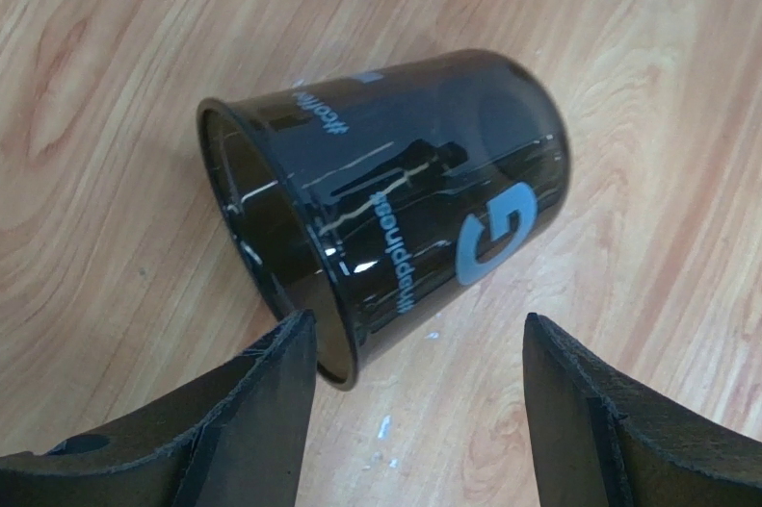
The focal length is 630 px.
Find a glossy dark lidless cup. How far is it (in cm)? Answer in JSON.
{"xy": [405, 198], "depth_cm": 15.1}
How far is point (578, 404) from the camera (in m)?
0.096
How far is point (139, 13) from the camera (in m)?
0.207
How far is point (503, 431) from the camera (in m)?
0.245
